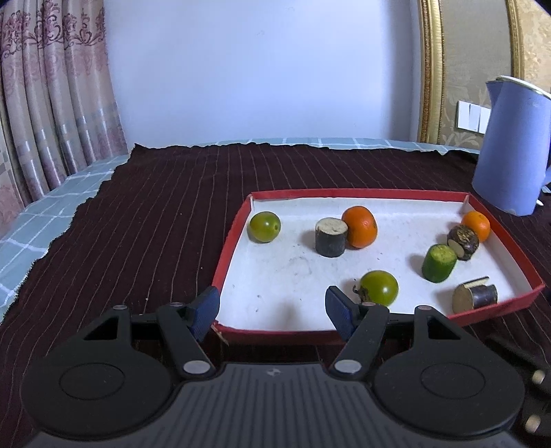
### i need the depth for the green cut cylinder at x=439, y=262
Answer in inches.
Approximately 7.9 in.

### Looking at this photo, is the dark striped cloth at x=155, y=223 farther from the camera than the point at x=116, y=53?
No

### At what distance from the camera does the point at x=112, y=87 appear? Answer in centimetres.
Around 85.8 cm.

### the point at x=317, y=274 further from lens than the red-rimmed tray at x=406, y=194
No

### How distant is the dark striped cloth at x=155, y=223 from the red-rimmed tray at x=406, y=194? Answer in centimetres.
Close to 34.2 cm.

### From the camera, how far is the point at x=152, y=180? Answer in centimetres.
Somewhere near 46.8 cm.

